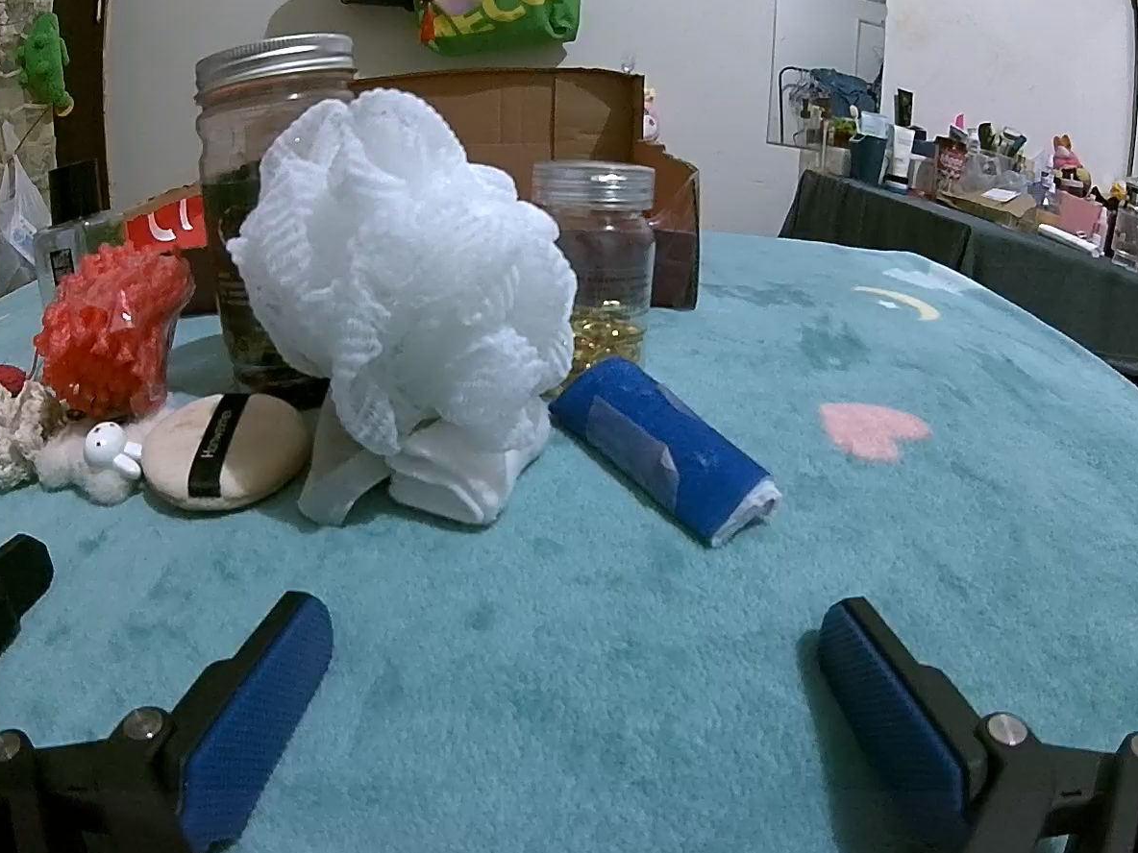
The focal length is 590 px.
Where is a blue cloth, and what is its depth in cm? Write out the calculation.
Location: (613, 407)
Endpoints: (630, 477), (687, 406)
Apparent size = √((687 − 630)² + (477 − 406)²) = 91 px
Physical size ≈ 2.5 cm
Distance = focal length × physical size ÷ apparent size = 590 × 2.5 ÷ 91 = 16.2 cm
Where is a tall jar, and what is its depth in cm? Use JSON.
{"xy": [250, 91], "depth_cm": 13.8}
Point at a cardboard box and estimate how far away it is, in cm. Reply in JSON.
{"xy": [512, 117], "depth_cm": 46.6}
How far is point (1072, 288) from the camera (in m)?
0.674
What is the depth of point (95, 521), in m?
0.129
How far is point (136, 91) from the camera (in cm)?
103.9
